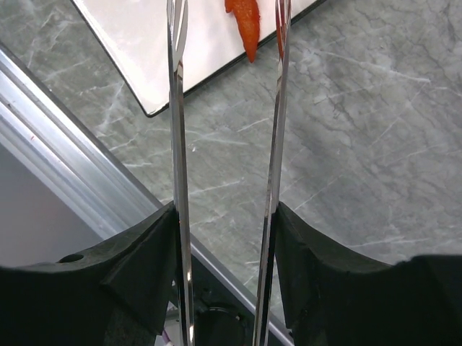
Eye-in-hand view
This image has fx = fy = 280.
lateral correction for the white plate seen at (131, 27): Left
axial distance tip to the white plate seen at (131, 27): 155 millimeters
